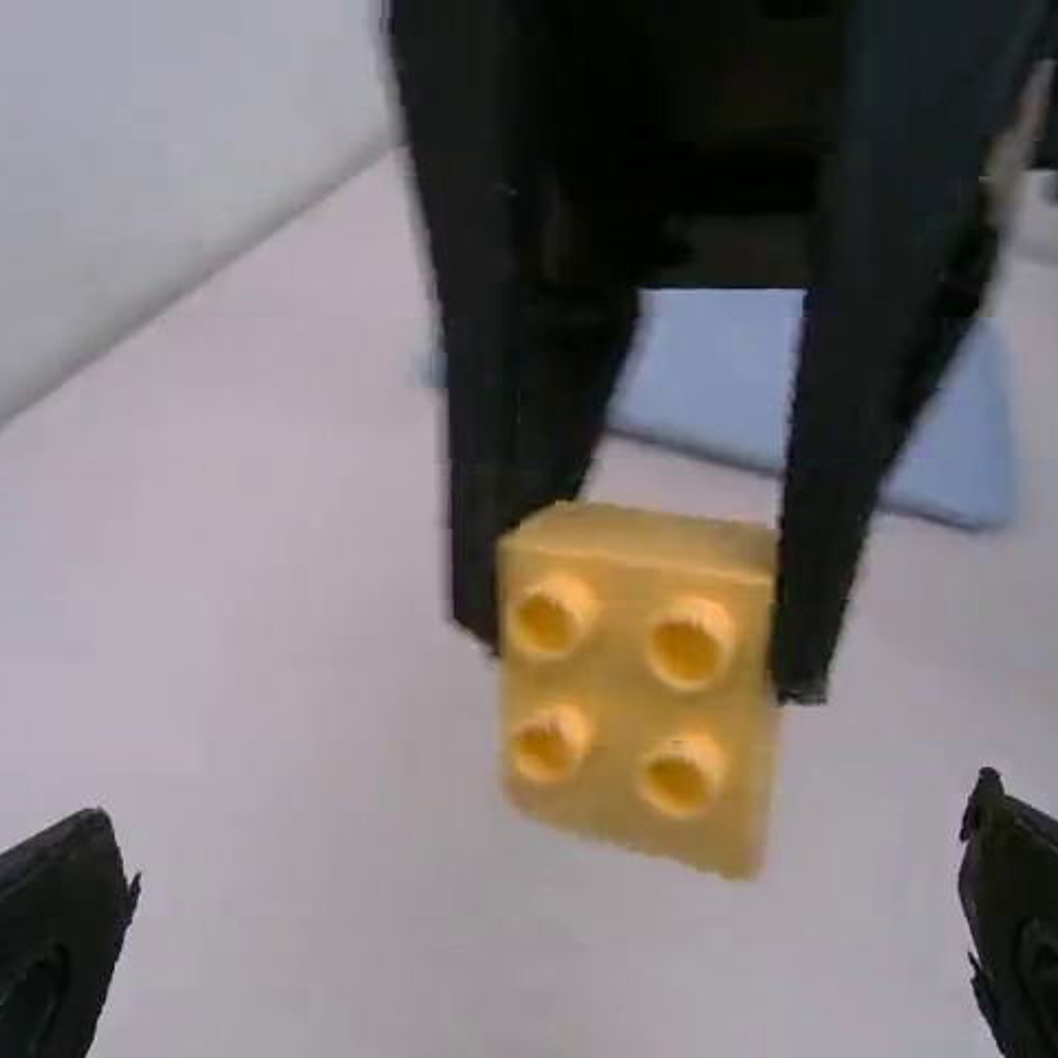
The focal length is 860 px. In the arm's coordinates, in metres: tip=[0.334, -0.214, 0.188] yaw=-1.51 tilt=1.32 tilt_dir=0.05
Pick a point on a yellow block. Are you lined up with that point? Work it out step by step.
Yellow block: at (618, 702)
Where the gripper would land, going straight down: below the image
Offset right in the image ≈ 0.008 m
Offset up in the image ≈ 0.011 m
Image right, in the arm's axes = (cos(yaw), sin(yaw)) = (cos(-1.51), sin(-1.51)) = (0.061, -0.998)
Image up, in the arm's axes = (-sin(yaw), cos(yaw)) = (0.998, 0.061)
Move = offset right × image right + offset up × image up = 0.008 × (0.061, -0.998) + 0.011 × (0.998, 0.061) = (0.011, -0.007) m
New position = tip + move = (0.334, -0.214) + (0.011, -0.007) = (0.345, -0.221) m
Distance to move = √(0.011² + (-0.007)²) = 0.013 m
Lined up (within 0.02 m)? 0.013 < 0.02, so yes
